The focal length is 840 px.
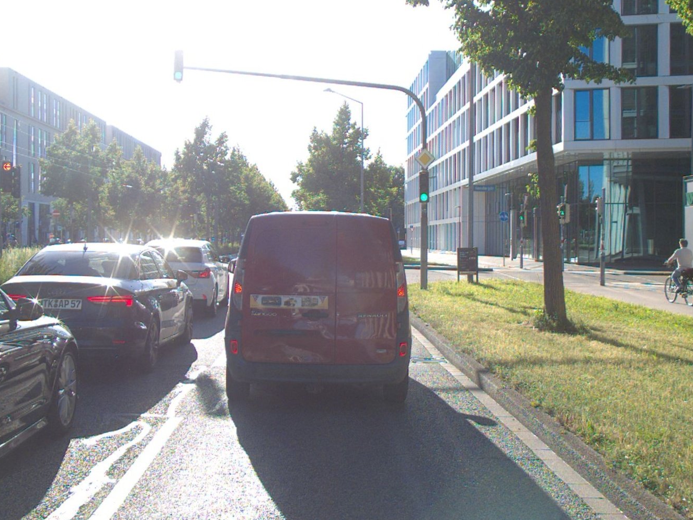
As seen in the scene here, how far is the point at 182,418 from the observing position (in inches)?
286

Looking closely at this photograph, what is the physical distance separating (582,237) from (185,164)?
31302 mm

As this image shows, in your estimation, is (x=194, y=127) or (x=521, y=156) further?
(x=194, y=127)

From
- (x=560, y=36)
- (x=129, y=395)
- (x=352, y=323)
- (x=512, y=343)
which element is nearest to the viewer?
(x=352, y=323)

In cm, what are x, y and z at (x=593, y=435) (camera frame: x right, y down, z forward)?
(182, 123, 628)

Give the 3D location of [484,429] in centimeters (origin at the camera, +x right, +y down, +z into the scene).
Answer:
(114, 133, 702)

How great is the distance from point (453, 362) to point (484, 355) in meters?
0.81

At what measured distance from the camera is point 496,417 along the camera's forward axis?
7.64 metres

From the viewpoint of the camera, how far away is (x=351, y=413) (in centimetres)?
755

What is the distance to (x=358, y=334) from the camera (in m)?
7.59

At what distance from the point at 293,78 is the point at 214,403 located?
1658 cm

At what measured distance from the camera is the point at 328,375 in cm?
754

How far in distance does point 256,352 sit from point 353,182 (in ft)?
194

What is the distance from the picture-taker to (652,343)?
472 inches

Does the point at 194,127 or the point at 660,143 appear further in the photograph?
the point at 194,127

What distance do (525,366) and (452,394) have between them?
114cm

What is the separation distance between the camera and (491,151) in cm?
7060

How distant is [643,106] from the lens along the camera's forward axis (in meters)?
48.9

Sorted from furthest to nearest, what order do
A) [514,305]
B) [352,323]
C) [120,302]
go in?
[514,305] → [120,302] → [352,323]

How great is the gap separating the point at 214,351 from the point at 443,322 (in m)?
4.45

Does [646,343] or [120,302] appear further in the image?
[646,343]

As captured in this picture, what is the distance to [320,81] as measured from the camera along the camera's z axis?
23.3 meters

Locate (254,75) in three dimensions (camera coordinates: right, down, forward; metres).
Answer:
(-2.55, -4.89, 23.28)
